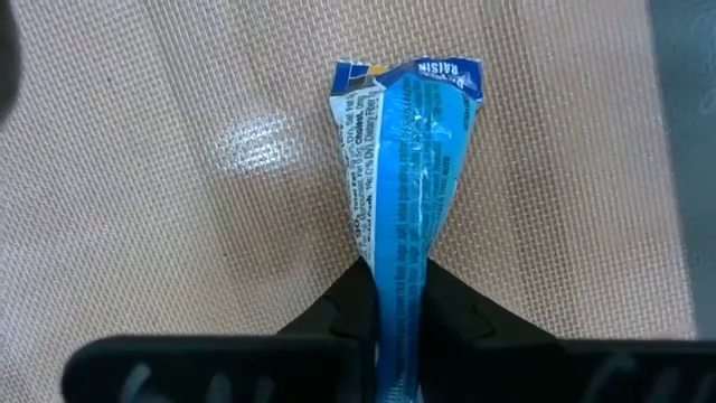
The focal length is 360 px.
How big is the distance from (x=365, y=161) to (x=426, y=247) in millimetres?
24

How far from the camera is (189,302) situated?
0.405ft

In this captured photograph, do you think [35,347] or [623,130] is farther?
[35,347]

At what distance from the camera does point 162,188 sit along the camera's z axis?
115 mm

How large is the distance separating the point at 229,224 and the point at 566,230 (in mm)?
107

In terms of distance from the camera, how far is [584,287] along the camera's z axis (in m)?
0.117

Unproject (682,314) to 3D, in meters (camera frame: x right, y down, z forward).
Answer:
(0.105, 0.036, 0.117)

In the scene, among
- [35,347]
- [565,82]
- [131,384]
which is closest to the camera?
[131,384]

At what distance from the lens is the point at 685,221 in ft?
0.364

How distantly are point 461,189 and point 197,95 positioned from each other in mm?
85

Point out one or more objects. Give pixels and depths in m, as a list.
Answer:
- blue granola bar (408, 146): 0.083 m

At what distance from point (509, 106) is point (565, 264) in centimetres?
5.3

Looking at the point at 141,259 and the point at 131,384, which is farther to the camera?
the point at 141,259

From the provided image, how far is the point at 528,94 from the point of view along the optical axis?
0.105 m

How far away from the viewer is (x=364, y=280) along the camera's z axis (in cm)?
8.3

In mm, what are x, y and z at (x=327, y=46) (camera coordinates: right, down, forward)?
(-10, -46, 104)

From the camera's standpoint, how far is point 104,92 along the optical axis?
110 millimetres

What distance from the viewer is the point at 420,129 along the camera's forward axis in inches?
3.30
